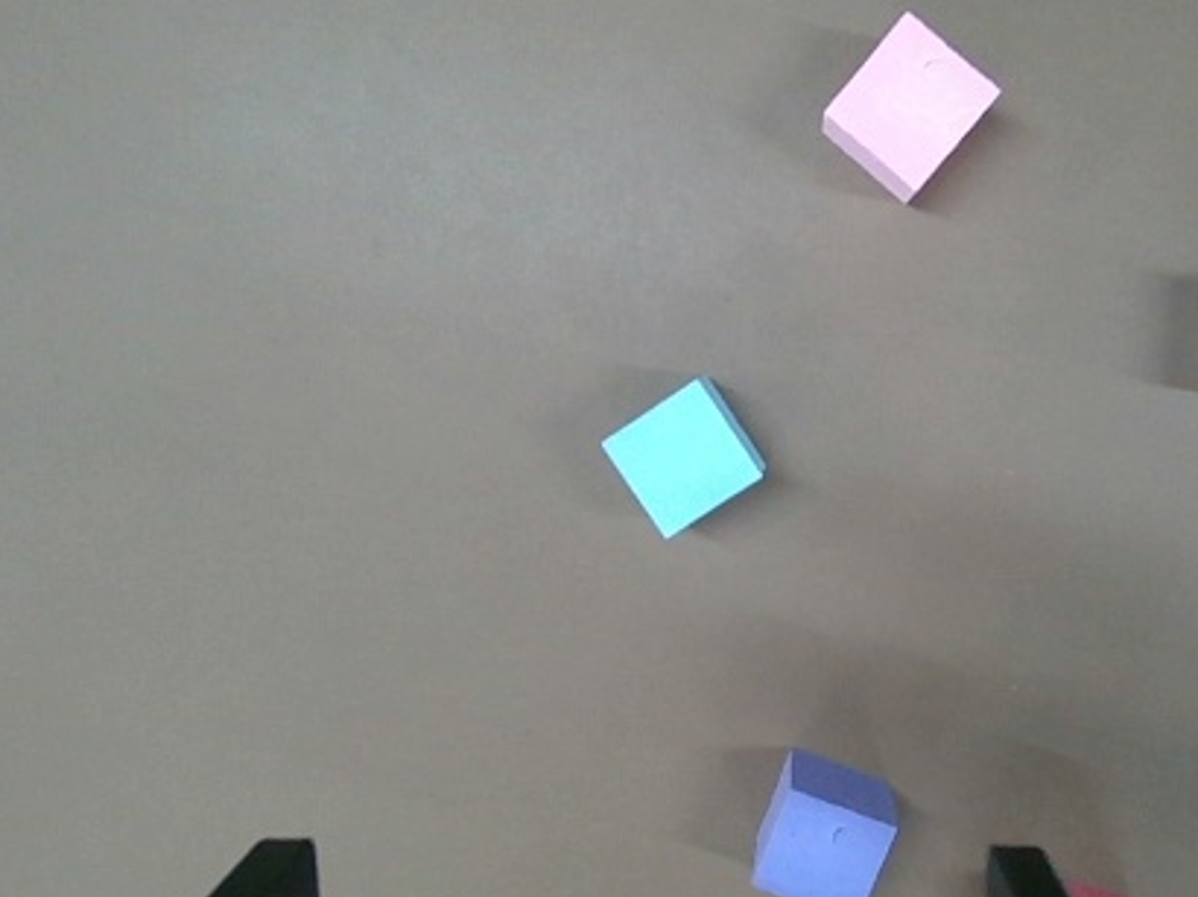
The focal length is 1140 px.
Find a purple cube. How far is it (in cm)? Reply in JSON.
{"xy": [825, 837], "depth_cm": 59.9}
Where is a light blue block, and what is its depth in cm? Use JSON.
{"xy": [685, 454], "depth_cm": 57.7}
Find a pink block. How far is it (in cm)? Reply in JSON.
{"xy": [904, 112], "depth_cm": 55.0}
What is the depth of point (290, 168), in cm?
63.5
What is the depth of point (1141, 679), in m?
0.635
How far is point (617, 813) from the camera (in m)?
0.667
